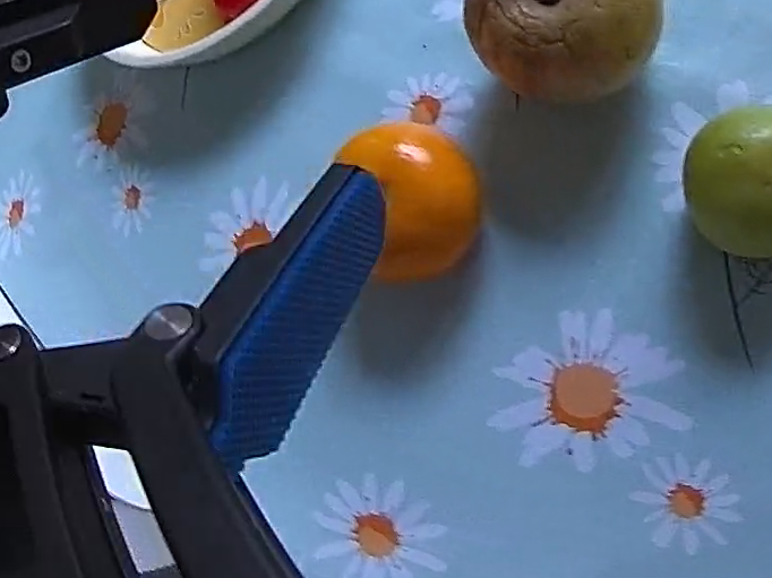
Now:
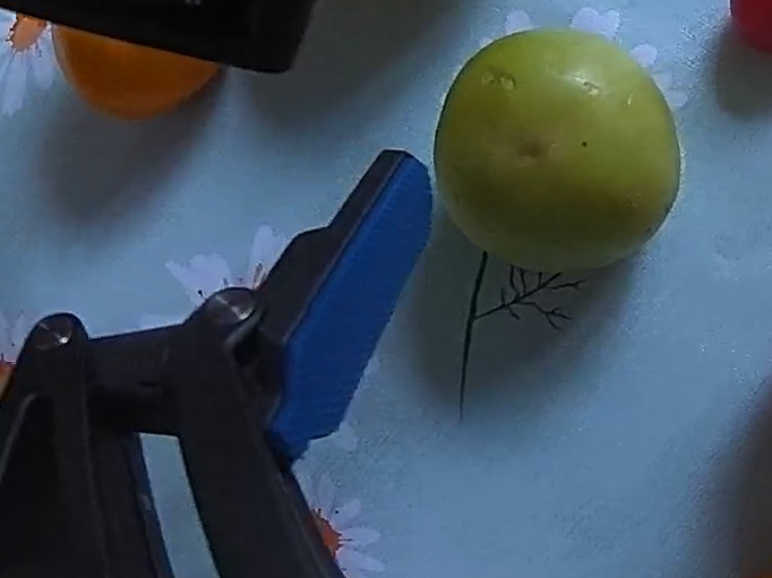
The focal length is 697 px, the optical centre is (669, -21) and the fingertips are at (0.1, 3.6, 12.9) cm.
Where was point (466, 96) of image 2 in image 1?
[708, 168]
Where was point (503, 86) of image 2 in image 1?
[734, 153]
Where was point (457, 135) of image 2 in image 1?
[711, 193]
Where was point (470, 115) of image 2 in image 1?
[717, 178]
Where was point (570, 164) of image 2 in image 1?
out of view
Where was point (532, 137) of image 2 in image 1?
[765, 175]
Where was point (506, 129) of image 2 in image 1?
[747, 176]
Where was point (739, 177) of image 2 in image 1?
out of view
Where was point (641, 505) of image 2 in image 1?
out of view
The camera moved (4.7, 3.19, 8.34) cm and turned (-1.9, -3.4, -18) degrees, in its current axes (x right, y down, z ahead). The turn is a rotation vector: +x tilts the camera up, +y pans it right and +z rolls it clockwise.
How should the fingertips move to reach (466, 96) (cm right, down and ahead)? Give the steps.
Same point in image 1: (708, 168)
Lens distortion: small
Without the rotation = (708, 168) rotated by (1.9, 3.4, 18) degrees = (692, 153)
Disparity in x = 692 − 466 = 226 px
Pixels from centre = 692 − 669 = 23 px
Depth = (focal length × move right − pixels from centre × move ahead) ÷ disparity = (697 × 4.7 − 23 × 8.34) ÷ 226 = (3275.9 − 191.82) ÷ 226 = 3084.08 ÷ 226 = 13.6 cm
Right of the camera = (x − centre x) × depth ÷ focal length = (466 − 669) × 13.6 ÷ 697 = -4.0 cm
Down from the camera = (y − centre y) × depth ÷ focal length = (96 − (-21)) × 13.6 ÷ 697 = 2.3 cm
From the fingertips = (right, down, depth) − fingertips = (-4.0, 2.3, 13.6) − (0.1, 3.6, 12.9) = (-4.1, -1.3, 0.7) cm
Would the fingertips close on that exact spot? maybe
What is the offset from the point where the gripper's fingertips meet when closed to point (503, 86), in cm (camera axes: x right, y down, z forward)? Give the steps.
Same point in image 1: (734, 153)
Lens distortion: small
Without the rotation = (734, 153) rotated by (1.9, 3.4, 18) degrees = (721, 148)
Disparity in x = 721 − 503 = 218 px
Pixels from centre = 721 − 669 = 52 px
Depth = (focal length × move right − pixels from centre × move ahead) ÷ disparity = (697 × 4.7 − 52 × 8.34) ÷ 218 = (3275.9 − 433.68) ÷ 218 = 2842.22 ÷ 218 = 13.0 cm
Right of the camera = (x − centre x) × depth ÷ focal length = (503 − 669) × 13.0 ÷ 697 = -3.1 cm
Down from the camera = (y − centre y) × depth ÷ focal length = (86 − (-21)) × 13.0 ÷ 697 = 2.0 cm
From the fingertips = (right, down, depth) − fingertips = (-3.1, 2.0, 13.0) − (0.1, 3.6, 12.9) = (-3.2, -1.6, 0.1) cm
Would the fingertips close on that exact spot? maybe
